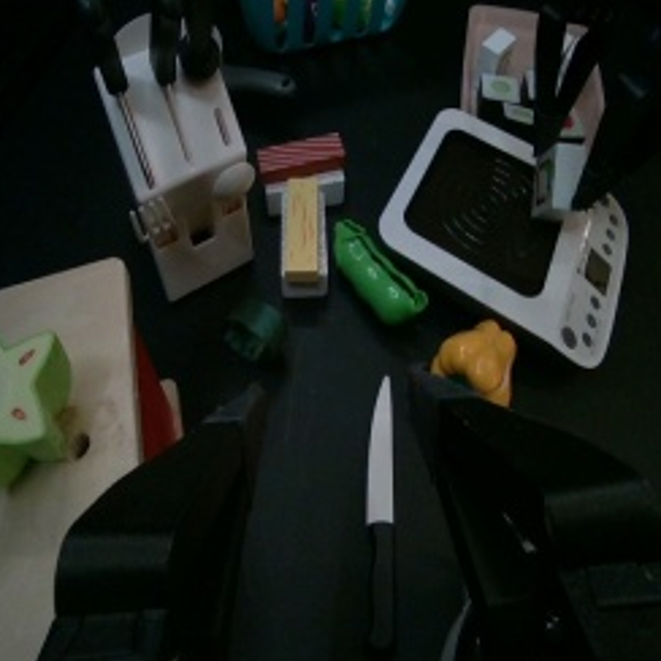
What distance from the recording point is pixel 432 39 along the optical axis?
0.466 metres

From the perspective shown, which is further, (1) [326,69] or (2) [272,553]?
(1) [326,69]

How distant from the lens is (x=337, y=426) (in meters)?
0.289

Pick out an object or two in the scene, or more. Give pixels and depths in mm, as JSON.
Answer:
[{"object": "yellow stick", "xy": [302, 237], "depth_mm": 319}, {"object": "stove", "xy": [510, 209], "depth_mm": 333}, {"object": "green pod", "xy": [383, 272], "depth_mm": 309}, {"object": "white knife block", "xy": [172, 142], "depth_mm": 248}]

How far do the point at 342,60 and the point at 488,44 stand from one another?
0.148 meters

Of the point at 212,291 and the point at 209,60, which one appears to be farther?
the point at 212,291

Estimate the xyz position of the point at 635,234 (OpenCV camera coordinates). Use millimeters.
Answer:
(262, -62, 363)

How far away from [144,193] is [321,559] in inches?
7.57

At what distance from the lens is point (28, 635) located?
14.7 cm

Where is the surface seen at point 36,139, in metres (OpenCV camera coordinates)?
(-0.275, -0.134, 0.392)

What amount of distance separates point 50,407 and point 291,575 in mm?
151

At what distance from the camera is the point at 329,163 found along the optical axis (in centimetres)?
35.3

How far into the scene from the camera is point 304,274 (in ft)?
1.018

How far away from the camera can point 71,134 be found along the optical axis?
15.56 inches

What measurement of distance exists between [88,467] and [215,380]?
131 millimetres

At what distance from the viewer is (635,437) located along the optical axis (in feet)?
0.945

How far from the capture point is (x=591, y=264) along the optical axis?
0.312 m

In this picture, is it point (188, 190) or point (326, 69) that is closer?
point (188, 190)
